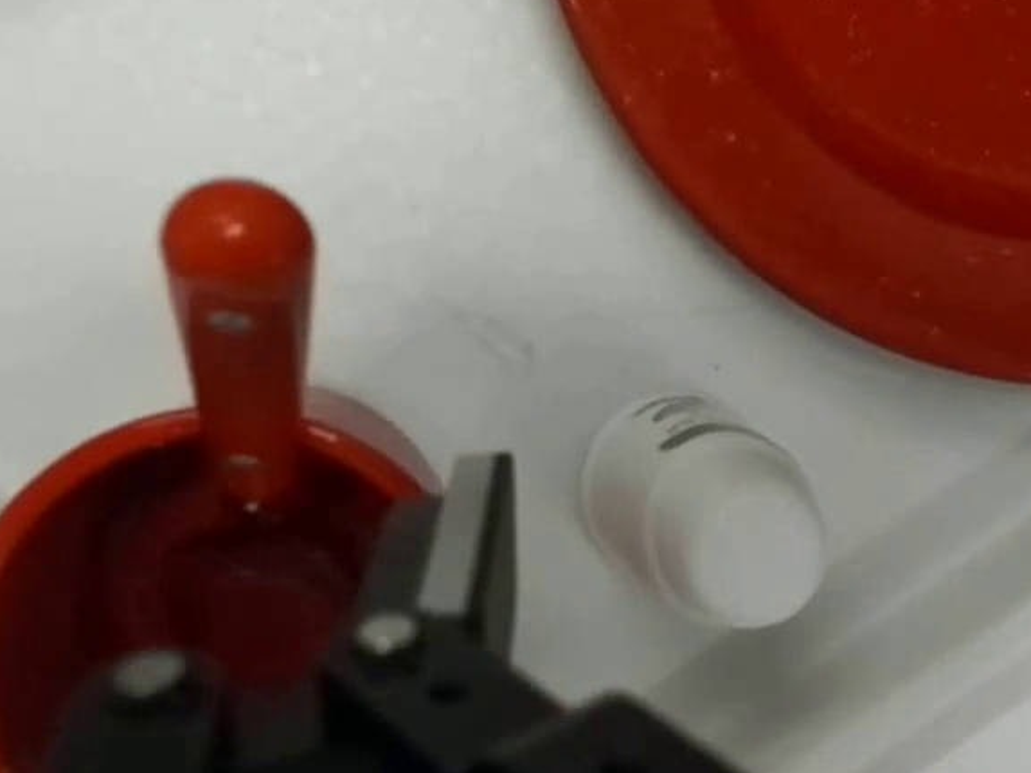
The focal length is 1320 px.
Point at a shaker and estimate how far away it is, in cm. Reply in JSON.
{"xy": [708, 518], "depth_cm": 25.4}
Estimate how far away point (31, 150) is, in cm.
30.0
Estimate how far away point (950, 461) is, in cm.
32.9
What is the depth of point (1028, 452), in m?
0.33
